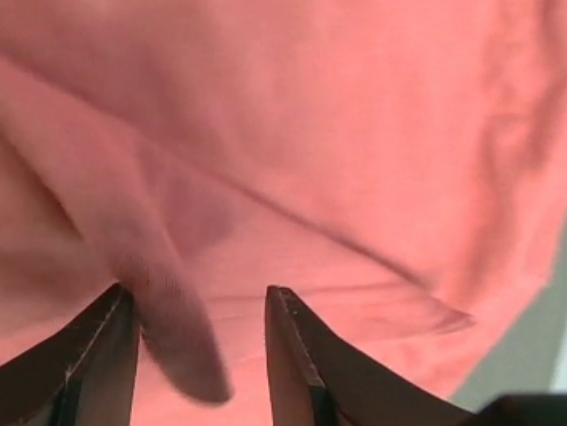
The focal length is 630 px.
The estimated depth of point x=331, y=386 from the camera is 3.4 in.
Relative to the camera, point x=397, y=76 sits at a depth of 8.1 in.
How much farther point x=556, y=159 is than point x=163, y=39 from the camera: 4.3 in.
